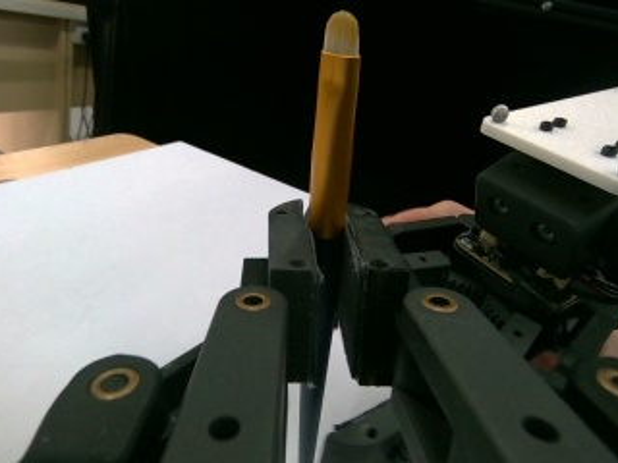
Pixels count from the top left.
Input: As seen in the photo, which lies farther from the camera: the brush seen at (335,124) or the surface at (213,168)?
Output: My answer is the surface at (213,168).
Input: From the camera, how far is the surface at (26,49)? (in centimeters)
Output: I'd estimate 146.8 cm.
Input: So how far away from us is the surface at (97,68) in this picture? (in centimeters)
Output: It's roughly 136.1 cm from the lens.
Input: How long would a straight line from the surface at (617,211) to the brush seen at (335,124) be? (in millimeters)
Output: The distance is about 107 mm.
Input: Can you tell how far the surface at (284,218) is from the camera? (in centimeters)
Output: 10.6 cm, roughly.
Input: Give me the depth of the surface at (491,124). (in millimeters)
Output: Depth: 154 mm.
